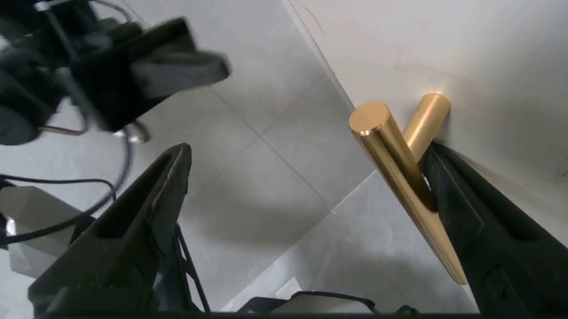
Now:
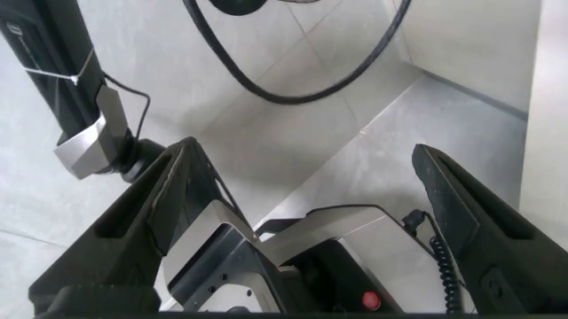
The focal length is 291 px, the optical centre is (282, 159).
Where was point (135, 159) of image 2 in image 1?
hidden
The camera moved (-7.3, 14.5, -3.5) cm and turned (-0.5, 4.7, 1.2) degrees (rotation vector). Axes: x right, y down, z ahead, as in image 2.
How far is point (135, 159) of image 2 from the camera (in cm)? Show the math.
In image 1: hidden, so can't triangulate
Depth ~ 47.0 cm
